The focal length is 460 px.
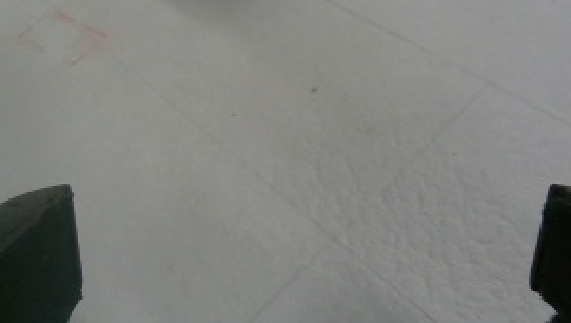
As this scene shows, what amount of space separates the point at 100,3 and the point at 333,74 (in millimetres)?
134

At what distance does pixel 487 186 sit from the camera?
160 millimetres

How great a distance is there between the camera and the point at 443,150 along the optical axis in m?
0.169

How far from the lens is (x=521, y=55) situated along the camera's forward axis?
0.636ft

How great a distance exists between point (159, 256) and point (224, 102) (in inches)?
2.78

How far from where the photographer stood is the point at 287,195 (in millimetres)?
163

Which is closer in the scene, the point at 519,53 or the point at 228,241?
the point at 228,241

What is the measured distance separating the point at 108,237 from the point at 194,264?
0.034 metres

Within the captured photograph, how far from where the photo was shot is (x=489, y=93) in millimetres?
183

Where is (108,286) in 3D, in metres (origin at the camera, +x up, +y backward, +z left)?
(-0.041, -0.149, 0.059)

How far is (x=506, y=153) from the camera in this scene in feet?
0.548

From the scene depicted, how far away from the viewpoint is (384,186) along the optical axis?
163 millimetres

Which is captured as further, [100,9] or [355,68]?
[100,9]

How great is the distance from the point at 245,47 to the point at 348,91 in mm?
54

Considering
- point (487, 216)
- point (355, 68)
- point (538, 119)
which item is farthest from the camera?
point (355, 68)

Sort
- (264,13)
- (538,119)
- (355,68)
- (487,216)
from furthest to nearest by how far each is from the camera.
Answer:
(264,13)
(355,68)
(538,119)
(487,216)

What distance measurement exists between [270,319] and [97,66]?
144mm

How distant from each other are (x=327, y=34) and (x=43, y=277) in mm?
167

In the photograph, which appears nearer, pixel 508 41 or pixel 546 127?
pixel 546 127

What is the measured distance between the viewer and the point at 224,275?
148 mm

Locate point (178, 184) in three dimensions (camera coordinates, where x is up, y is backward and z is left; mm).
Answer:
(-9, -170, 40)

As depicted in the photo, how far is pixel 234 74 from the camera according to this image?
200 mm

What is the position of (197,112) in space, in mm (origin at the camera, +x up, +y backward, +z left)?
(20, -189, 37)
